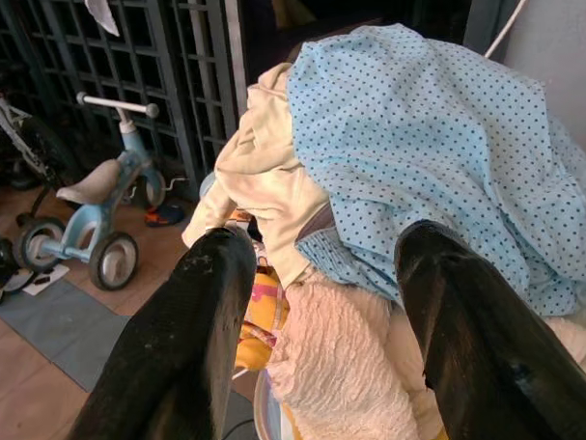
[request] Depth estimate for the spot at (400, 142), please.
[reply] Around 28.3 centimeters.
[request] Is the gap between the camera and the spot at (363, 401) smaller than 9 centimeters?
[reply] no
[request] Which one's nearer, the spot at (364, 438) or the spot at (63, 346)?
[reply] The spot at (364, 438) is the nearer one.
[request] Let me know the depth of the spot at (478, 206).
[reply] Close to 25.9 centimeters.
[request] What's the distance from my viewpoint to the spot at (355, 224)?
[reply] Estimated at 26.8 centimeters.
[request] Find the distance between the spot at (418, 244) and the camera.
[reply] It's about 9.1 centimeters away.
